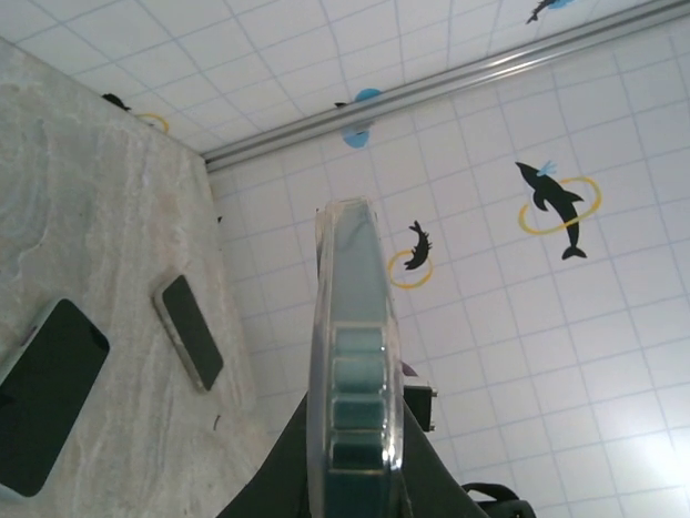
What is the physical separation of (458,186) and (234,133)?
0.401 metres

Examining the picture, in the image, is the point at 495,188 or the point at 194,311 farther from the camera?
the point at 495,188

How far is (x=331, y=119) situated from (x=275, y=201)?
0.178 metres

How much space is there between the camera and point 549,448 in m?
0.703

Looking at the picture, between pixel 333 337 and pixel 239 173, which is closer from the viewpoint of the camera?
pixel 333 337

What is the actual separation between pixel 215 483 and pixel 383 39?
0.618 meters

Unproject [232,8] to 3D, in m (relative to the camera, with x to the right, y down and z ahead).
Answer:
(-0.122, -0.271, 0.467)

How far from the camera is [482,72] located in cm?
72.7

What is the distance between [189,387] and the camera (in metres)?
0.533

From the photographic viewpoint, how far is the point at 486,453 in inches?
28.32

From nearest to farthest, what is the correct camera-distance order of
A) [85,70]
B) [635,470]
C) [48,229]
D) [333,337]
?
[333,337] < [48,229] < [85,70] < [635,470]

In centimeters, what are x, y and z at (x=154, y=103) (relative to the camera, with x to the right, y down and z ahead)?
(-26.6, -21.7, 60.4)

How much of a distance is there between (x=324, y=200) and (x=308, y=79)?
21.5 cm

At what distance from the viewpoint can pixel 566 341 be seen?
0.706 metres

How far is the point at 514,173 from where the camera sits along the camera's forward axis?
0.732 m

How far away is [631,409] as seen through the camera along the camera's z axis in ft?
2.246

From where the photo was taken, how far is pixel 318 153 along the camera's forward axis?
0.793 m
